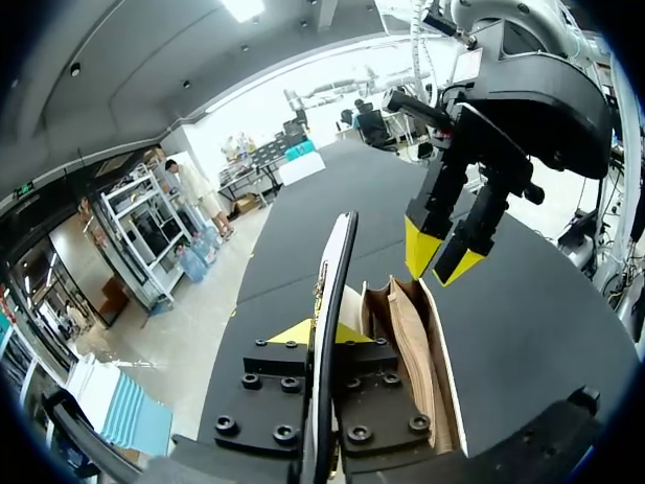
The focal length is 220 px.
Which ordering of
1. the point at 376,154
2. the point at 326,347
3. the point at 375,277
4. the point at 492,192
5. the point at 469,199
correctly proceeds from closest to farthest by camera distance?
1. the point at 326,347
2. the point at 492,192
3. the point at 375,277
4. the point at 469,199
5. the point at 376,154

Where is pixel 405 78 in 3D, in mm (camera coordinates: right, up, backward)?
(766, 1501, -1526)

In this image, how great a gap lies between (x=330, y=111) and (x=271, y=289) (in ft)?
18.327

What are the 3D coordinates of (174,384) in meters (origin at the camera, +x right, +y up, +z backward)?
(-1.289, -1.241, -1.300)

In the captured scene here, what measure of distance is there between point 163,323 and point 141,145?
4.266 m

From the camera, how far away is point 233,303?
2.050 m

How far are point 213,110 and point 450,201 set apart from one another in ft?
21.063

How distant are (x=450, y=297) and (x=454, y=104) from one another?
0.294m

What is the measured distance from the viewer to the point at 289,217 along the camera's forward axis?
91.4 cm

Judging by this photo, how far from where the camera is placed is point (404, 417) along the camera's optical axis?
0.048 meters

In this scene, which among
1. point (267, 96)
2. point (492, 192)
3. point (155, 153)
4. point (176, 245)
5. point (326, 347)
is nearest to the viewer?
point (326, 347)

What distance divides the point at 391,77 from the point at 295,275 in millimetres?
2038

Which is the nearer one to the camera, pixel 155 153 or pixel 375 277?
pixel 375 277

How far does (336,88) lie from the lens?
1260 millimetres

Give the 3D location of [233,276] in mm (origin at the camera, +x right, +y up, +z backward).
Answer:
(-1094, -425, -2556)

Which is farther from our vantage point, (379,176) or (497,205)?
(379,176)

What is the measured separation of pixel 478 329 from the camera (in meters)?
0.234

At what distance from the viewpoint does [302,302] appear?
445mm

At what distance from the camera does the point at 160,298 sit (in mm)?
2702

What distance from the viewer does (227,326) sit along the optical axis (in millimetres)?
469

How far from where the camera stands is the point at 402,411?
5.1 centimetres

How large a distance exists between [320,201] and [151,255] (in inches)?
127.28

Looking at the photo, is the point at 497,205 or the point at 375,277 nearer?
the point at 497,205
